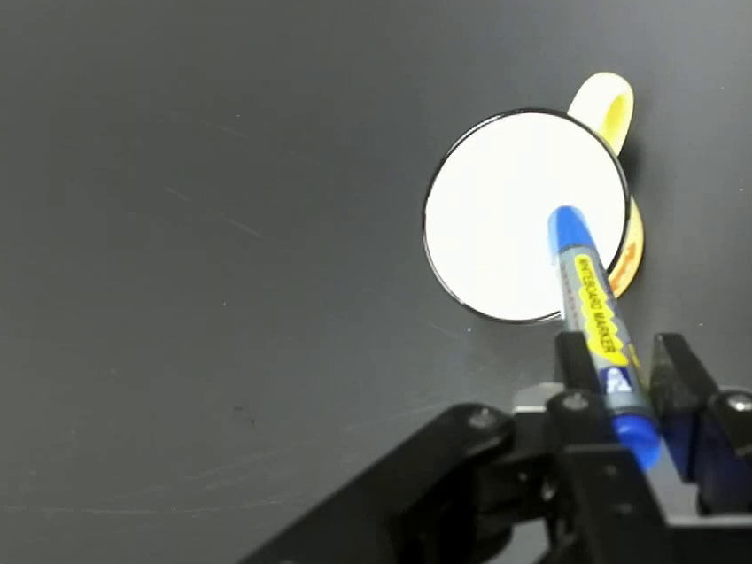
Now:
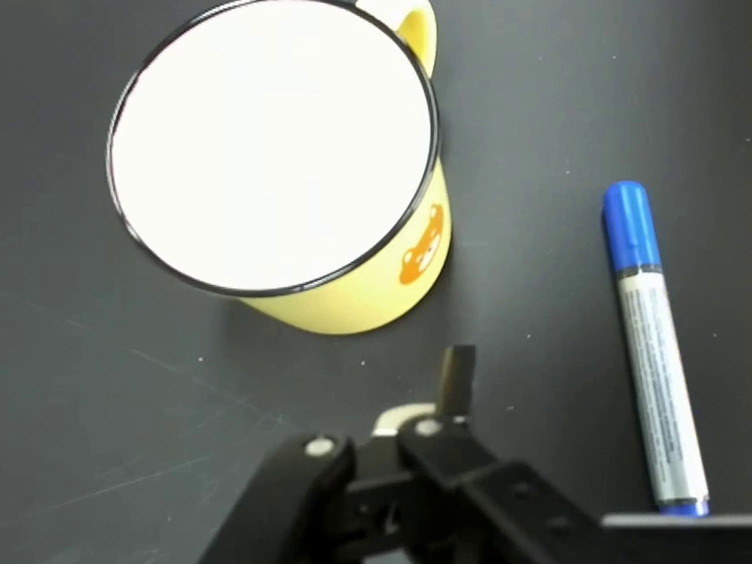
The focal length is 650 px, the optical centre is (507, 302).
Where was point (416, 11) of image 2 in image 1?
[619, 96]
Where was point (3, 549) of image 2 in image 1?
[364, 439]
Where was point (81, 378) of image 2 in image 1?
[398, 337]
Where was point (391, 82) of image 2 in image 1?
[598, 174]
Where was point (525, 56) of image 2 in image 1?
[711, 87]
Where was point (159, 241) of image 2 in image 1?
[457, 284]
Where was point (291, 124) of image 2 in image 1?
[532, 203]
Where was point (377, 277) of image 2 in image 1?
hidden
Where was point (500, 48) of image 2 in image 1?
[690, 81]
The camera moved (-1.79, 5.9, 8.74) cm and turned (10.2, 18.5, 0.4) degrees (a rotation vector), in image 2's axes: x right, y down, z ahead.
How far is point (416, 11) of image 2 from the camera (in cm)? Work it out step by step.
Same point in image 1: (619, 96)
Lens distortion: small
With the camera's turn undone = (619, 96) rotated by (-10.2, -18.5, -0.4) degrees = (405, 219)
Parallax in y = 219 - 11 = 208 px
Pixels from centre = 219 - 302 = -83 px
Depth = (focal length * move down - pixels from centre * move ahead) / parallax = (650 * 5.9 - (-83) * 8.74) / 208 = (3835 - (-725.42)) / 208 = 4560.42 / 208 = 21.9 cm
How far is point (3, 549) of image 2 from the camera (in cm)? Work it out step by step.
Same point in image 1: (364, 439)
Lens distortion: small
With the camera's turn undone = (364, 439) rotated by (-10.2, -18.5, -0.4) degrees = (101, 599)
Parallax in x = 101 - 3 = 98 px
Pixels from centre = 101 - 507 = -406 px
Depth = (focal length * move right - pixels from centre * move ahead) / parallax = (650 * (-1.79) - (-406) * 8.74) / 98 = (-1163.5 - (-3548.44)) / 98 = 2384.94 / 98 = 24.3 cm
